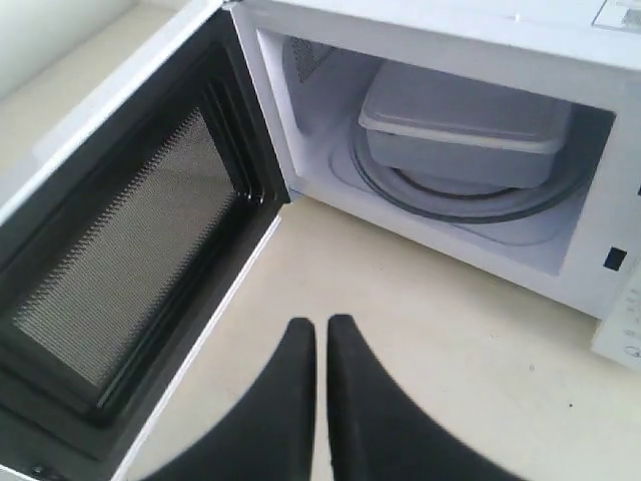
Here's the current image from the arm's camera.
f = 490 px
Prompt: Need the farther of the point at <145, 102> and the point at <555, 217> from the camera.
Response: the point at <555, 217>

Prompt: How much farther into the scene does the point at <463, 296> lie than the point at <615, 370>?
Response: about 2.6 inches

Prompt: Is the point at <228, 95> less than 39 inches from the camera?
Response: yes

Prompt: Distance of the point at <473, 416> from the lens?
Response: about 16.1 inches

